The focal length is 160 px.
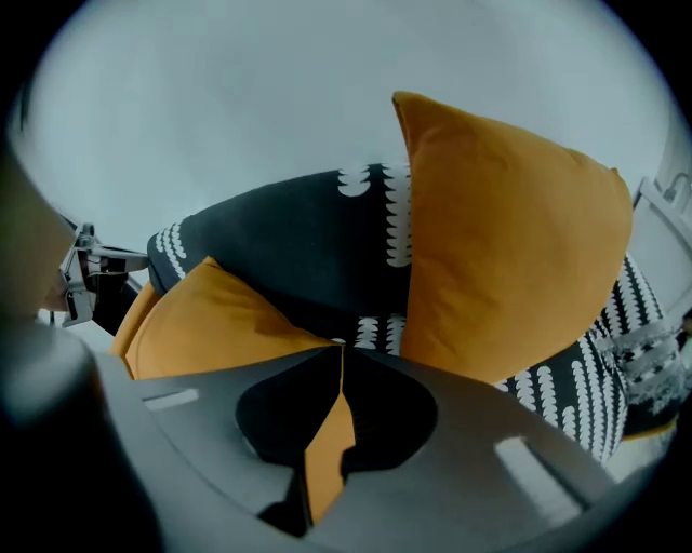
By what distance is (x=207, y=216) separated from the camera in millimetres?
269

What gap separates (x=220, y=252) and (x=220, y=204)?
0.098 m

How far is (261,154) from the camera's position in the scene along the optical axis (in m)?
0.224

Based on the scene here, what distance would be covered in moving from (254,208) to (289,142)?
0.413ft

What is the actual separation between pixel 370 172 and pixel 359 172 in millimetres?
16

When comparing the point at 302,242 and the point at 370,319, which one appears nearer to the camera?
the point at 302,242

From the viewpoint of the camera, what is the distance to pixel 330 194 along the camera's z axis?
0.223 m

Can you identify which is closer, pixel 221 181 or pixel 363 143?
pixel 363 143

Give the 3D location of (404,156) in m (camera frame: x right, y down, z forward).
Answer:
(0.091, -0.183, 0.213)

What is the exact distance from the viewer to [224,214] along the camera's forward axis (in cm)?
26.2

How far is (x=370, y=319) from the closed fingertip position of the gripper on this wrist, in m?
0.257

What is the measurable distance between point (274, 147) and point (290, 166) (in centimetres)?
4.3

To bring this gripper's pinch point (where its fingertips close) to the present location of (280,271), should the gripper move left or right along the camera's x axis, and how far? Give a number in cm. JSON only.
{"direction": "left", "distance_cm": 12.1}

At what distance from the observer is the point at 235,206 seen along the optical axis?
25.6 cm

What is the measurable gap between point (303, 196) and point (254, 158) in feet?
0.416

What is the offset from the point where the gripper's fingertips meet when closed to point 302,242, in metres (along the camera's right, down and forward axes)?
(-0.067, -0.106, 0.160)

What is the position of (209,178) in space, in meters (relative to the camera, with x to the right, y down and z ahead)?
(-0.283, -0.197, 0.248)

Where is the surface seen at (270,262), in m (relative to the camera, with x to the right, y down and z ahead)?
(-0.144, -0.021, 0.295)

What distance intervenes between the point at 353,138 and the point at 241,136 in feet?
0.625

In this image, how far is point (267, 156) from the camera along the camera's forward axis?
0.742 ft

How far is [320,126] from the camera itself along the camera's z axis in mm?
194

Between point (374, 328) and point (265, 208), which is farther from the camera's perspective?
point (374, 328)

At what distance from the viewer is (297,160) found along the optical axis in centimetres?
23.2

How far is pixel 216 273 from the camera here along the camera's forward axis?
26.2cm

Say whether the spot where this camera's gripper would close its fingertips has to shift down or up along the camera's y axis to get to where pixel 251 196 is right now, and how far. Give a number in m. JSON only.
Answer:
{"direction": "up", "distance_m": 0.191}
